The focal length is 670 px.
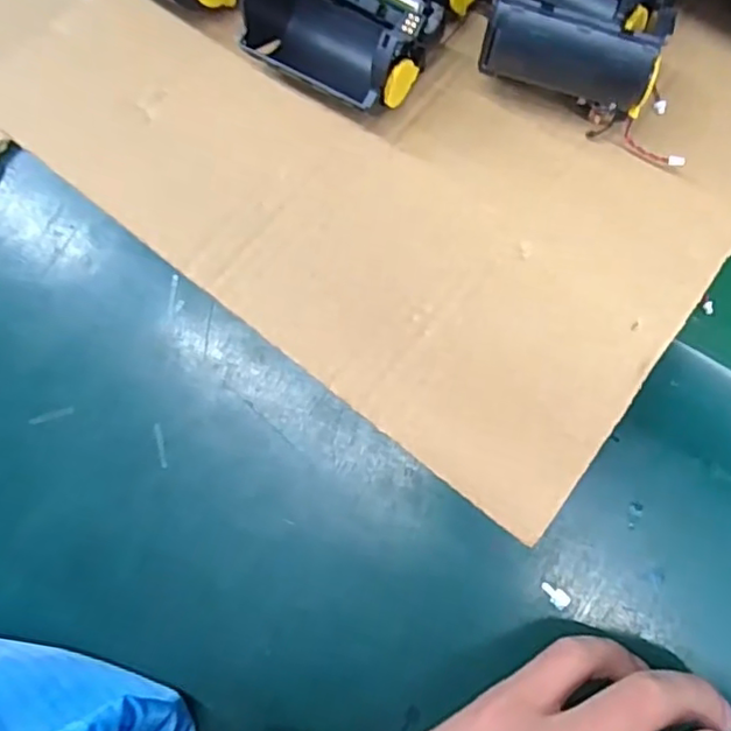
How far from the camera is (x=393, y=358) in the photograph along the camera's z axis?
0.254 m

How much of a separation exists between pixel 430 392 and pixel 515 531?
2.29 inches

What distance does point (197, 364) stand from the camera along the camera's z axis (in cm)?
31.9

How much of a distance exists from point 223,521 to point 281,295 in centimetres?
10.8

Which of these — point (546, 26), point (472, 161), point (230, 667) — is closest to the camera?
point (546, 26)

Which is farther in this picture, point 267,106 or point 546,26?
point 267,106

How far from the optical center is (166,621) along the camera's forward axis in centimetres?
30.3

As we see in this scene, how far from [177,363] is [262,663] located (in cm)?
13.5

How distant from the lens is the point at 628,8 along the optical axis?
240 mm

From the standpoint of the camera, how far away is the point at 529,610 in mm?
284

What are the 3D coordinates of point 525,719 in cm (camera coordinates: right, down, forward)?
(5.7, 12.3, 23.9)

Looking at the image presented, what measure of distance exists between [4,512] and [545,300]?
0.822ft

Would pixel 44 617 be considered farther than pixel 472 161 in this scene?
Yes

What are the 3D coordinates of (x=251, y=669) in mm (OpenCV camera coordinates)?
(-45, 125, 296)

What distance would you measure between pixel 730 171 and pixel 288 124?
189mm

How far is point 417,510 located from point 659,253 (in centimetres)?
15.0

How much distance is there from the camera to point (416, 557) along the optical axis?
11.62 inches

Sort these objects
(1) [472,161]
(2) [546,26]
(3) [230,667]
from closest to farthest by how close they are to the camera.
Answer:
(2) [546,26] → (1) [472,161] → (3) [230,667]

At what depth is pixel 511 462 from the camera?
0.243m

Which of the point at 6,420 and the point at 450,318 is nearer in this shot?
the point at 450,318

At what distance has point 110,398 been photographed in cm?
32.2

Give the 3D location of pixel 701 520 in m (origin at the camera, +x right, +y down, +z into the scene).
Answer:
(0.147, 0.068, 0.283)

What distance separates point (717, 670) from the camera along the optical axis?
271 mm
